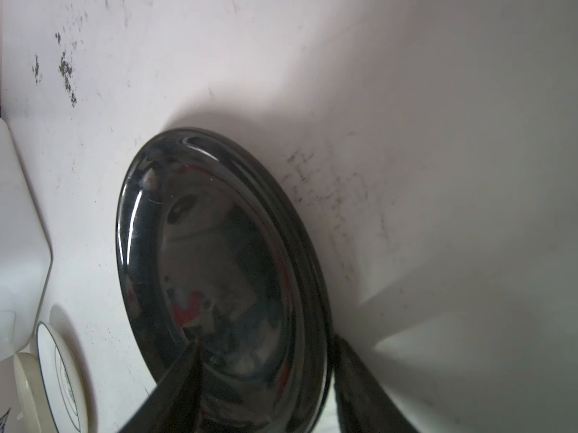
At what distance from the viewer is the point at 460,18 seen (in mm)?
66

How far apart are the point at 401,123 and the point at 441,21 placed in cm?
2.5

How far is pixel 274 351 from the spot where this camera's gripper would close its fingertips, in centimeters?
1.1

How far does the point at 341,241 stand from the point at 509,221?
46 millimetres

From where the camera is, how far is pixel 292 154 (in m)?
0.10

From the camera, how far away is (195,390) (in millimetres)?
82

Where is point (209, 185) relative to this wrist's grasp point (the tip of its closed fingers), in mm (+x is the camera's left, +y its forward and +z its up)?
(26, 11, 62)

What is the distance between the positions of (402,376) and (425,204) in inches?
2.24

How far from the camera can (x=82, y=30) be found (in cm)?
17.7

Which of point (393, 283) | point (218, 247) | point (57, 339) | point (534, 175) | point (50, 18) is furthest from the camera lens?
point (57, 339)

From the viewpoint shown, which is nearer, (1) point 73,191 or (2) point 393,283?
(2) point 393,283

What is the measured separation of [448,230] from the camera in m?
0.07

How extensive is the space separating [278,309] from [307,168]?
0.05 metres

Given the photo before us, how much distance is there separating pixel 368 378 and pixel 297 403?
38 mm

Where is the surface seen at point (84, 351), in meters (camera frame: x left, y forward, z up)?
(0.252, 0.279, -0.155)

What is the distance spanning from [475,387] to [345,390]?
0.04 m

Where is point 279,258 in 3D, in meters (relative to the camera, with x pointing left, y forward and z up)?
(0.004, 0.094, -0.015)

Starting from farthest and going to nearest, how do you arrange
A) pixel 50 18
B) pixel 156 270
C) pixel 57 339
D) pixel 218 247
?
pixel 57 339 > pixel 50 18 > pixel 156 270 > pixel 218 247

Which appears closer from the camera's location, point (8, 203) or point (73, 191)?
point (73, 191)

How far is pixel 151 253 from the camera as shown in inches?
5.64

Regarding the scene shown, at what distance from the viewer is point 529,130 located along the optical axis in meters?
0.06

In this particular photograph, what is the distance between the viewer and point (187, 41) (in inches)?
4.61

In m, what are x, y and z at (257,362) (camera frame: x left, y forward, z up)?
(0.015, 0.110, -0.062)

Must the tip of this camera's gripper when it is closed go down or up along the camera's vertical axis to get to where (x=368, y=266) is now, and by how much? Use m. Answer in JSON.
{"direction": "up", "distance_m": 0.033}

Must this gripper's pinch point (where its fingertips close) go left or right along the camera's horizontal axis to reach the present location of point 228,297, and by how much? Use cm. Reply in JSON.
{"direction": "left", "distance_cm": 2.0}

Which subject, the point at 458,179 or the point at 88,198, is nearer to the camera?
the point at 458,179

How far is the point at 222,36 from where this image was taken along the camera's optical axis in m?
0.10
